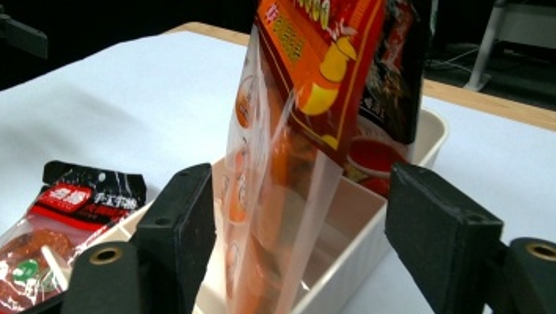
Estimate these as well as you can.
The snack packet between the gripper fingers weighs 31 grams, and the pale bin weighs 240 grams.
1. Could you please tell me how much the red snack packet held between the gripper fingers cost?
Sorry, the photo can't tell me its price.
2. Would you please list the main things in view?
Snack packets, a pale bin, black gripper fingers and a white-topped table.
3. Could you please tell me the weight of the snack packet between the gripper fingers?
The snack packet between the gripper fingers weighs 31 grams.
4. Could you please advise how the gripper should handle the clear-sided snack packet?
Grip it gently and lift it straight up.
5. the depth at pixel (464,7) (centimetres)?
That's 182.8 cm.
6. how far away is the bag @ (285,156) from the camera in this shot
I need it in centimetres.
It's roughly 11.9 cm from the lens.
